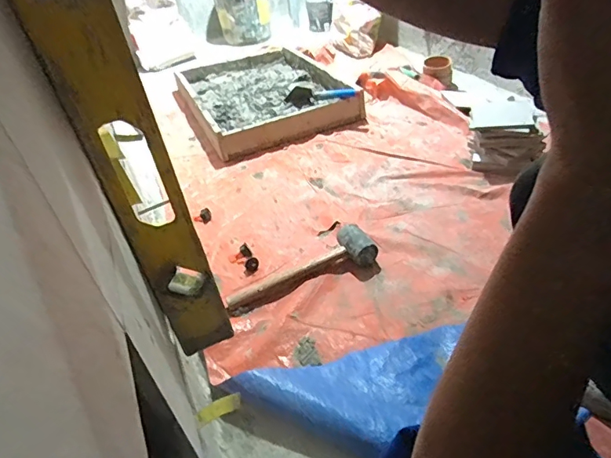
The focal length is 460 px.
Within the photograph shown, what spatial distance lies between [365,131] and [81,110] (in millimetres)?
1344

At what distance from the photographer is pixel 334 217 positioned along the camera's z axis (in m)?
1.198

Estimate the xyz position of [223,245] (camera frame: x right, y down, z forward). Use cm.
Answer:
(-20.3, 4.0, 117.2)

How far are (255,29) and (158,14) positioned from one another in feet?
1.675

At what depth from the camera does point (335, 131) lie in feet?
5.367

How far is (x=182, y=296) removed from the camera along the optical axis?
0.444 m

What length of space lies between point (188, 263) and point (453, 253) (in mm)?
746

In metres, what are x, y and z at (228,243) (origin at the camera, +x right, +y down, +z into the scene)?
(-0.191, 0.036, 1.176)

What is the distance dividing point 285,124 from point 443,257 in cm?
78.5

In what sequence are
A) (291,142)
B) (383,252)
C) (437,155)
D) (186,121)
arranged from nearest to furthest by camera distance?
(383,252)
(437,155)
(291,142)
(186,121)

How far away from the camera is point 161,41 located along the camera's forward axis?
2.427 metres

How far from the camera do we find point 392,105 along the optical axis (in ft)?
5.671

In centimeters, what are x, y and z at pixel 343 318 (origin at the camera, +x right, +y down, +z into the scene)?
(7.6, 17.9, 93.0)

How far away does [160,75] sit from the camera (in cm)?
231.7

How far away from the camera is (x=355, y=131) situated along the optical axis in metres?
1.611

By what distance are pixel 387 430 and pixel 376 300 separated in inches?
11.64

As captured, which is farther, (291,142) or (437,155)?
(291,142)

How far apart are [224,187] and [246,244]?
32.0cm

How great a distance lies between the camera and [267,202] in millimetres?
1314

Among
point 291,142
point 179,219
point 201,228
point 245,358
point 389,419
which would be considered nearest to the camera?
point 179,219

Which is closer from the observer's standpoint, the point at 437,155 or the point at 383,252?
the point at 383,252

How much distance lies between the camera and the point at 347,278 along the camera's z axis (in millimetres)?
1016

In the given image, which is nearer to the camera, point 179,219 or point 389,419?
point 179,219
